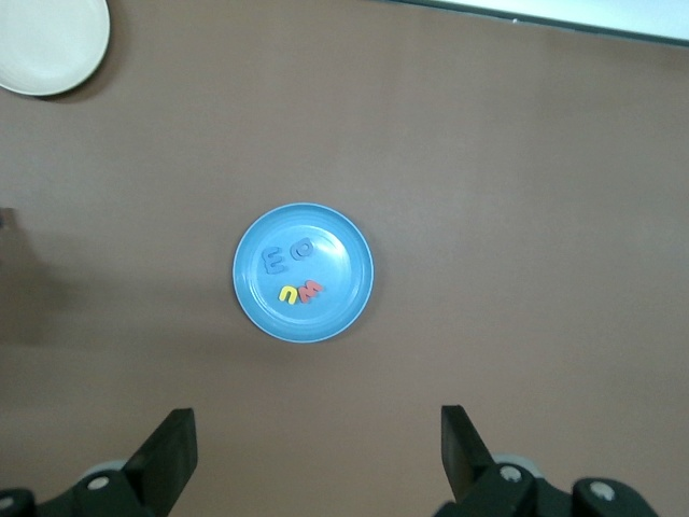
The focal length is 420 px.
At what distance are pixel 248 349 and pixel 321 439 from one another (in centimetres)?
17.4

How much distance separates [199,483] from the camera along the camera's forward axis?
0.613m

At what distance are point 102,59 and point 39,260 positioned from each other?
300 mm

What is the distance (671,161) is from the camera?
62.9 centimetres

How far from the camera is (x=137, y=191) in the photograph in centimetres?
59.6

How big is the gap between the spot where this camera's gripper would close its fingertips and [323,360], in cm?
46.1

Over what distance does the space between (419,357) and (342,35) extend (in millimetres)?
485

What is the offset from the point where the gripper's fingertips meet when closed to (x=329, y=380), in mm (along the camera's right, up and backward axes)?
(-14, -119, -453)

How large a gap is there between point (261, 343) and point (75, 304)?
27.3 cm

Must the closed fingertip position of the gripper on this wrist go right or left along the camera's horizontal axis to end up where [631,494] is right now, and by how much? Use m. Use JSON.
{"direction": "right", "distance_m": 0.075}

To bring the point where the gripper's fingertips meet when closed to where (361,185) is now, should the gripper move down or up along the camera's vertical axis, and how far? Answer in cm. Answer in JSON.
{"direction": "up", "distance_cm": 16.8}

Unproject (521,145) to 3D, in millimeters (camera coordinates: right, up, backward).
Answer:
(261, 170, -618)

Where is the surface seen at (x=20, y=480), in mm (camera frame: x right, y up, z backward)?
(-472, -320, -600)

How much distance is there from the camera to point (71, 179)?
23.27 inches

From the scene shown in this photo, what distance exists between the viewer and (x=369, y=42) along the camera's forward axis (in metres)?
0.603

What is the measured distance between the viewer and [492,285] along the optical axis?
62.3 cm

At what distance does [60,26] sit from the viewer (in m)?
0.574

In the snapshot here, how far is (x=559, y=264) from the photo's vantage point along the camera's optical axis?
627 mm

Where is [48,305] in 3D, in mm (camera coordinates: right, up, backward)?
(-430, -65, -596)

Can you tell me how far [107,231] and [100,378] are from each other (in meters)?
0.215

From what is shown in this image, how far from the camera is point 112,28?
585 mm

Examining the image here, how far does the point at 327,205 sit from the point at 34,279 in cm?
43.5
